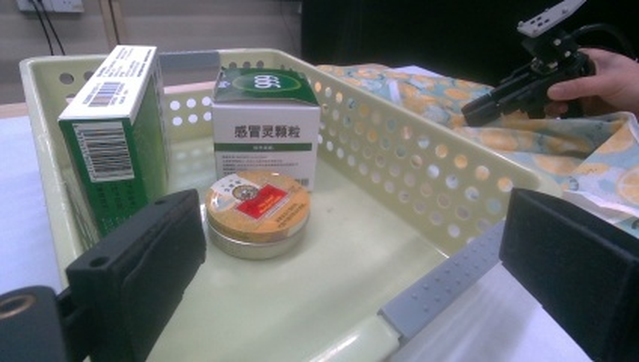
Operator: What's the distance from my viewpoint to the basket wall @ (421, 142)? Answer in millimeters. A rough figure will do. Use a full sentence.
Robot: The distance from the camera to the basket wall @ (421, 142) is 229 millimeters.
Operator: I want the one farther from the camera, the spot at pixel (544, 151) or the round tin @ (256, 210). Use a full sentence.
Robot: Checking the spot at pixel (544, 151) against the round tin @ (256, 210), the farther from the camera turns out to be the spot at pixel (544, 151).
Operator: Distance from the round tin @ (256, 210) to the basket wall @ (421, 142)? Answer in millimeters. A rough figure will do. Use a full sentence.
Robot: The real-world distance between the basket wall @ (421, 142) and the round tin @ (256, 210) is approximately 122 millimeters.
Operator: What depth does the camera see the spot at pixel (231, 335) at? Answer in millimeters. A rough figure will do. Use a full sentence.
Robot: The z-distance from the camera to the spot at pixel (231, 335) is 168 millimeters.
